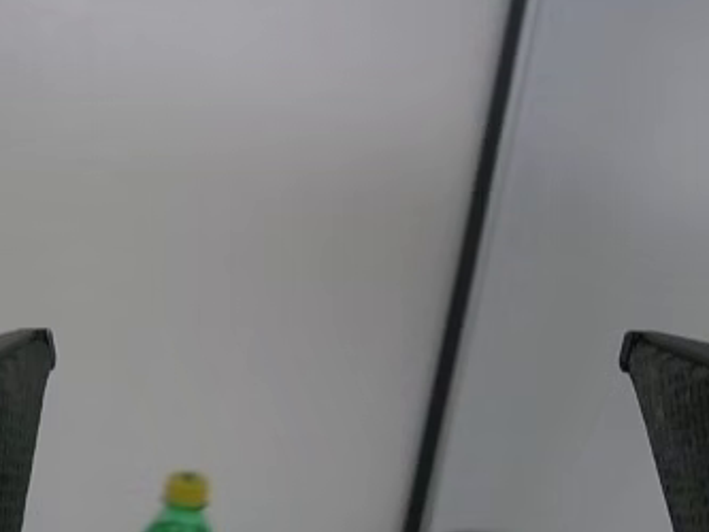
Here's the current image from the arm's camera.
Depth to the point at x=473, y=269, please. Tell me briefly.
895mm or so.
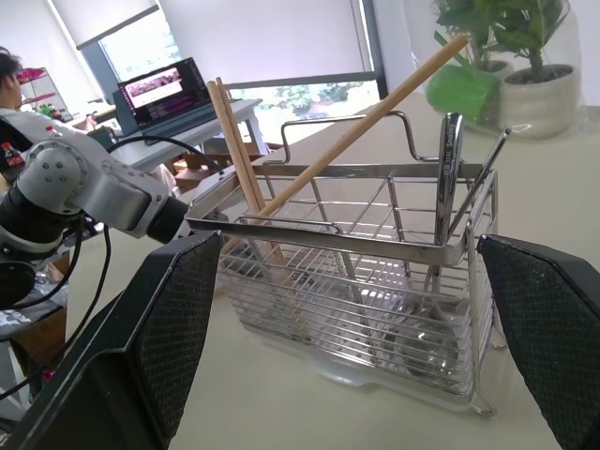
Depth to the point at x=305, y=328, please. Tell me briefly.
310mm or so.
